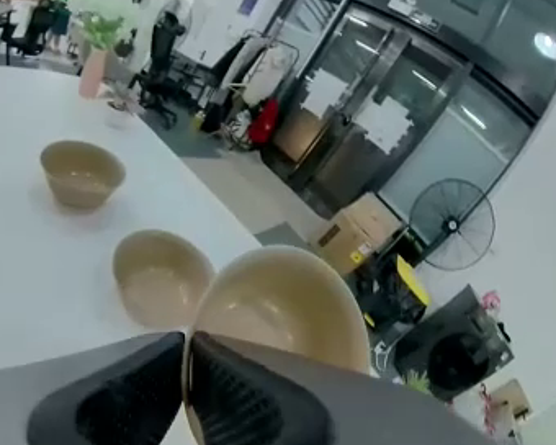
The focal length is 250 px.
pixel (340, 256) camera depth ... 267 centimetres
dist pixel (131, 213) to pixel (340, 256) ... 252 centimetres
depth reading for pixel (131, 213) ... 32 centimetres
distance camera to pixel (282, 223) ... 280 centimetres
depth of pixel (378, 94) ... 316 centimetres
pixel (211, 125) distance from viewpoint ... 357 centimetres
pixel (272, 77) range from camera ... 335 centimetres
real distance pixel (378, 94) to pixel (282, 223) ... 215 centimetres
